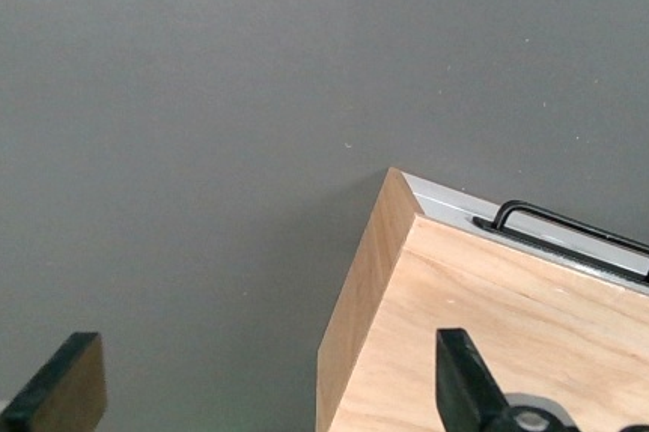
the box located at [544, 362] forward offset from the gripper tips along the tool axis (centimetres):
34
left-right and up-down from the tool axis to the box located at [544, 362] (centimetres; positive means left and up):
[-22, -16]
